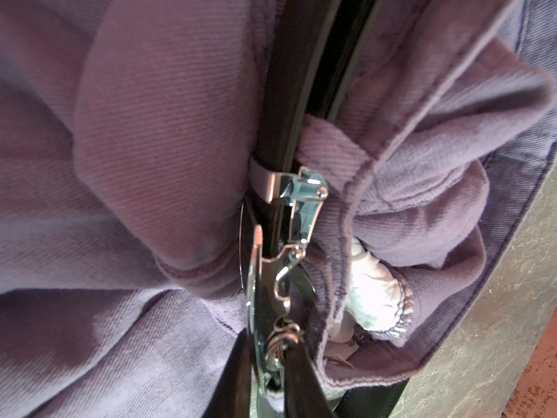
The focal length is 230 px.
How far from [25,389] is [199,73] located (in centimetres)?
11.6

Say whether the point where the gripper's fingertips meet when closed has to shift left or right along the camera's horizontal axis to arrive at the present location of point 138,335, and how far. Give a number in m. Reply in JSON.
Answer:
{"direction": "left", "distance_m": 0.062}

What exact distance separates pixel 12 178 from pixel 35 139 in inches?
0.48

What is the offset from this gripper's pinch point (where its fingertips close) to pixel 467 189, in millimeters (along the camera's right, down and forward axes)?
(82, -57, 4)

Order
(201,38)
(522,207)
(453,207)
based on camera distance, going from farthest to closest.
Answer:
(522,207) → (453,207) → (201,38)

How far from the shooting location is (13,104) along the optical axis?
65 millimetres

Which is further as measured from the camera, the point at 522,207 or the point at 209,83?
the point at 522,207

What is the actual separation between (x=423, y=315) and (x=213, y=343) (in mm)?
117

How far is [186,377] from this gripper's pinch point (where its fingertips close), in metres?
0.066

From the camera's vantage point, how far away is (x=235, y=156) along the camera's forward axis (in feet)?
0.257

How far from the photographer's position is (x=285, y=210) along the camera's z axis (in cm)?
7.8

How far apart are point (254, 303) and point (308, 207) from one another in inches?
1.40

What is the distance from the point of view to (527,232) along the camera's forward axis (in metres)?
0.303

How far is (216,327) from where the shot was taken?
13.2 centimetres

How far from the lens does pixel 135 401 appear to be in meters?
0.111

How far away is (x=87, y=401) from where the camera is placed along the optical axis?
0.315ft

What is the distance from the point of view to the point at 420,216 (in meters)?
0.096

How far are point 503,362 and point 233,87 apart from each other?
58.0cm

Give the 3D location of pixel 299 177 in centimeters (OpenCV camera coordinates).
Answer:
(0.6, -0.9, 7.4)

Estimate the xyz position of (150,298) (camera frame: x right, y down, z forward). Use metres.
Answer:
(-0.061, 0.040, 0.110)

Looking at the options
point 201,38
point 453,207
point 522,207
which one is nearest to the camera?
point 201,38

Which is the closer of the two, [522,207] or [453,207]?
[453,207]

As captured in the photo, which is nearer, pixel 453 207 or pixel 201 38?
pixel 201 38

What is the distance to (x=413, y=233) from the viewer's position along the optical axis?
0.322ft

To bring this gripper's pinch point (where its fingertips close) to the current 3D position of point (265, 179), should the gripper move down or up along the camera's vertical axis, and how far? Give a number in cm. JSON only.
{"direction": "up", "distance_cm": 5.8}

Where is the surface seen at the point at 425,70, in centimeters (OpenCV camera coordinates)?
(3.7, -3.2, 6.0)
